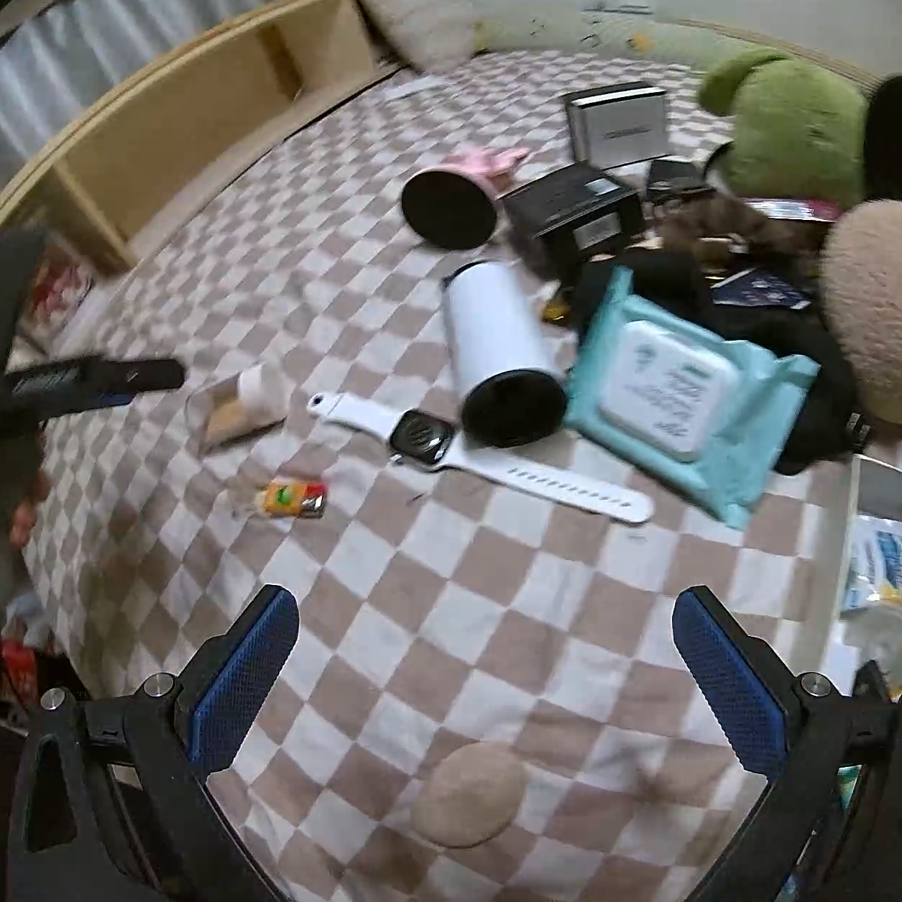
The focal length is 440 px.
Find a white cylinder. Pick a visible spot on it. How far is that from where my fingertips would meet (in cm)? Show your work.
Where the fingertips would meet: pixel (491, 584), depth ≈ 12.9 cm
White cylinder: pixel (517, 358), depth ≈ 24.1 cm
Ahead = object depth − fingertip depth = 24.1 − 12.9 = 11.2 cm
Right of the fingertips ≈ 1.5 cm
Down from the fingertips ≈ -9.4 cm
Distance = √(ahead² + right² + down²) = √(11.2² + 1.5² + (-9.4)²) = 14.7 cm
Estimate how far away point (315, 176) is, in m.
0.52
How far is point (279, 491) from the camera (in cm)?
29.0
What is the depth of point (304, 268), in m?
0.42
